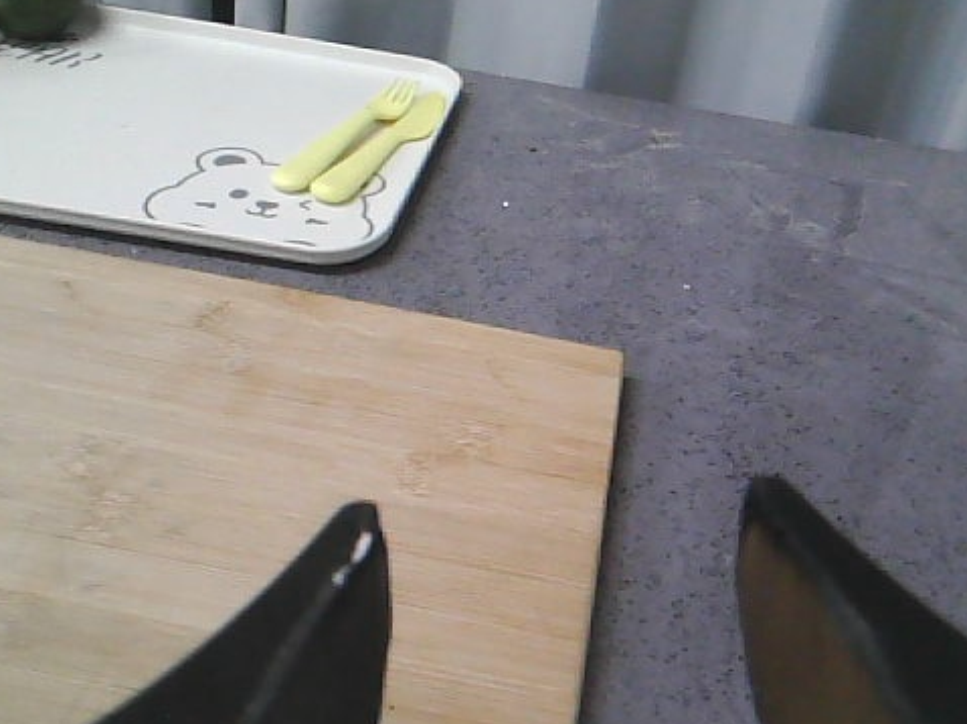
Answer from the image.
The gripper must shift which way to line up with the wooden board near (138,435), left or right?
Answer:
left
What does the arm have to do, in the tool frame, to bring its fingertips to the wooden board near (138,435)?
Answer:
Left: 15.1 centimeters, down: 10.1 centimeters, forward: 21.5 centimeters.
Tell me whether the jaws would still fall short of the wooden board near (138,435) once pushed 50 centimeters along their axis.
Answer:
No.
